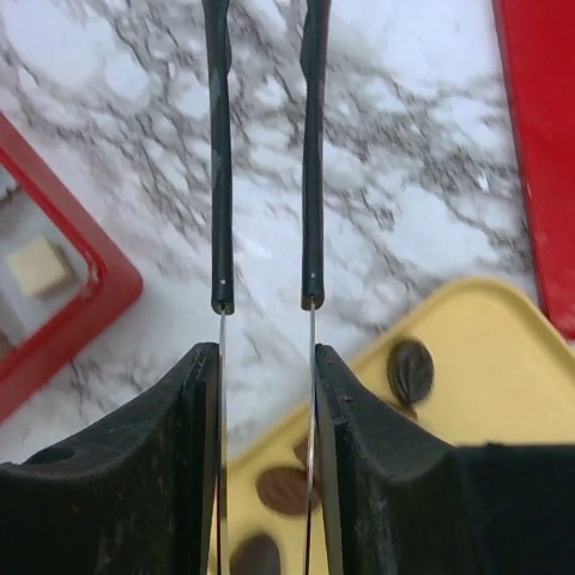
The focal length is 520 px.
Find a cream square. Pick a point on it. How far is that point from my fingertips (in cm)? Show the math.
Where the fingertips would meet: pixel (267, 356), depth: about 14.9 cm
Cream square: pixel (37, 264), depth: about 28.0 cm
Forward = object depth - fingertip depth = 28.0 - 14.9 = 13.1 cm
Right of the fingertips: about -12.9 cm
Down from the fingertips: about -3.3 cm
Straight-line distance = sqrt(forward^2 + right^2 + down^2) = sqrt(13.1^2 + (-12.9)^2 + (-3.3)^2) = 18.7 cm
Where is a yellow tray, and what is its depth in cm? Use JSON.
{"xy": [516, 394], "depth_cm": 27.7}
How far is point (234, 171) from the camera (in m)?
0.299
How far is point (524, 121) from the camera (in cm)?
28.9
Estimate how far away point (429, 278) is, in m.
0.288
